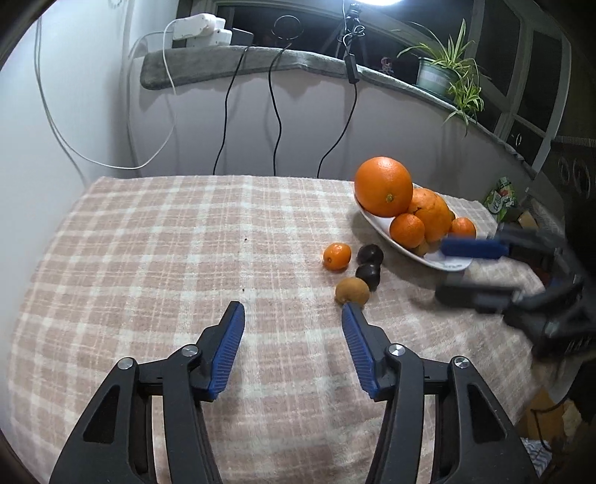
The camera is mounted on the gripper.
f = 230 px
Which vertical line of a 3x3 composition grid lies farther from the beige checked cloth at column 167, row 260: right or left?
Answer:
Right
If you pull the beige checked cloth at column 167, row 260 toward the centre of the photo, on which side of it are you, left or right?
Answer:
Right
